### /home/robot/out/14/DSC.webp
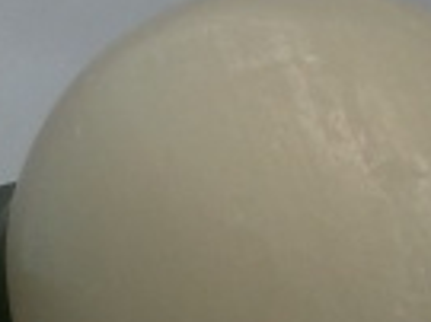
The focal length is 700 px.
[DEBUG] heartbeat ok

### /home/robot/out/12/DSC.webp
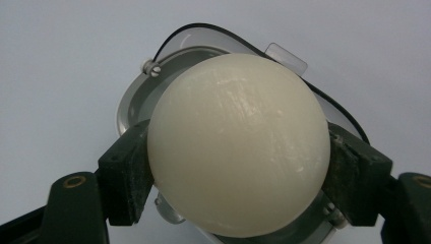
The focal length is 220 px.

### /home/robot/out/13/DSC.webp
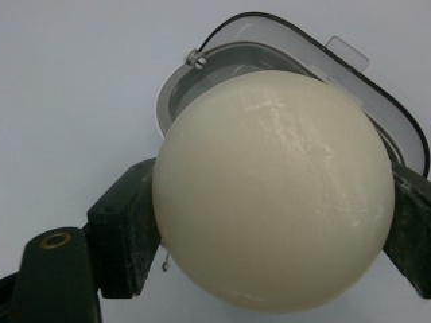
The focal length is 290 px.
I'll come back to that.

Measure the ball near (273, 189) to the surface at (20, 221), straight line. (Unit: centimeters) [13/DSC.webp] 19.7 centimeters.
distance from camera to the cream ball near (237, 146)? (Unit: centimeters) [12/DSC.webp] 7.0 centimeters.
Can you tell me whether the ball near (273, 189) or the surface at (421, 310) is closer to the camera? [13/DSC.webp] The ball near (273, 189).
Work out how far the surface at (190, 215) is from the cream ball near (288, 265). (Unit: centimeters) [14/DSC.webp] 1.1 centimeters.
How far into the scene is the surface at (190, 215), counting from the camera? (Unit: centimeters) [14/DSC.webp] 7.0 centimeters.
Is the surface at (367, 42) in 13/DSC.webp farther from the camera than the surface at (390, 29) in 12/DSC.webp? Yep.
